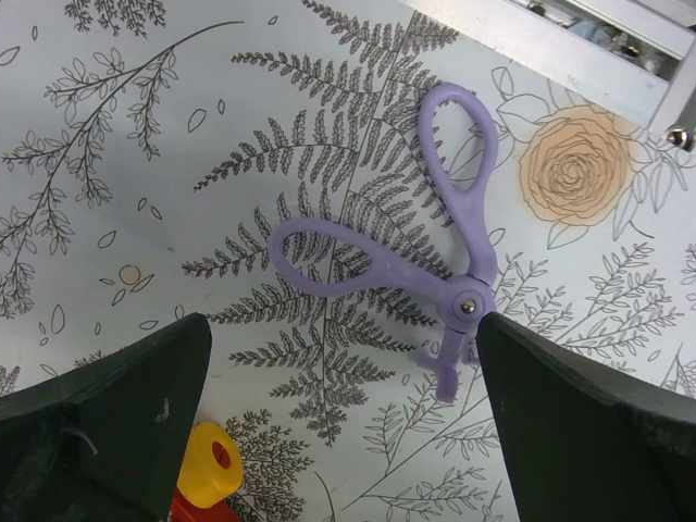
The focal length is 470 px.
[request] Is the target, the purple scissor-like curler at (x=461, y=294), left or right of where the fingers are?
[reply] Right
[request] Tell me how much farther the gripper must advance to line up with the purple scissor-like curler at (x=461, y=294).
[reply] 16 mm
